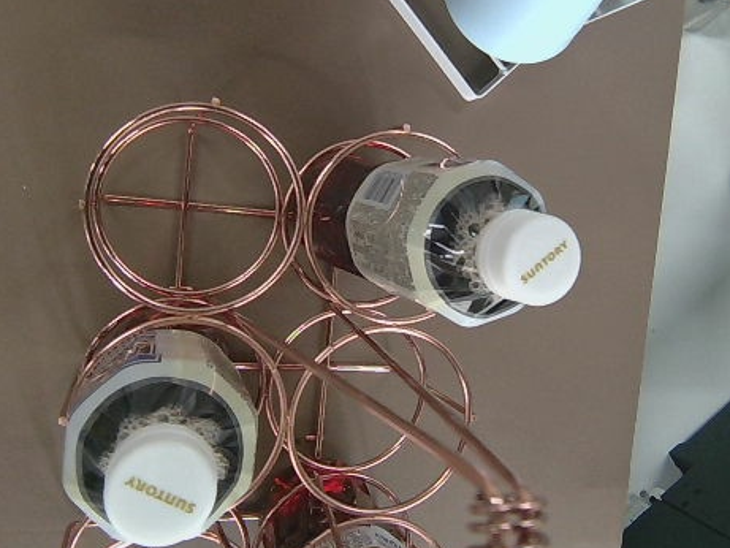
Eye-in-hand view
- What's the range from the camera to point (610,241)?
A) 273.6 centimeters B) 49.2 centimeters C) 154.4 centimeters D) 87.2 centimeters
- B)
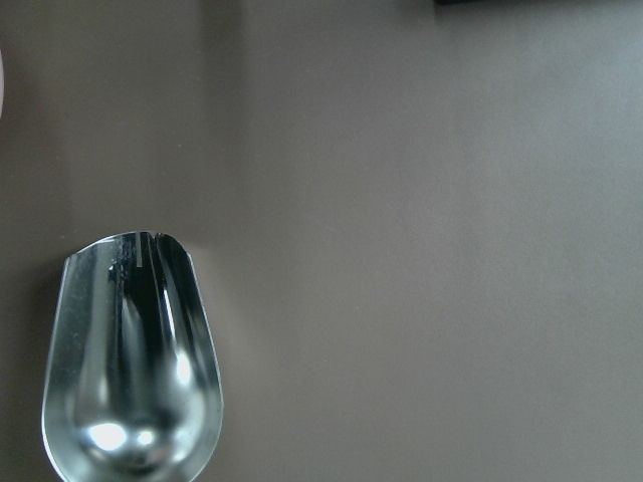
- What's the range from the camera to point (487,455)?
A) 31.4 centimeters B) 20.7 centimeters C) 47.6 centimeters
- A)
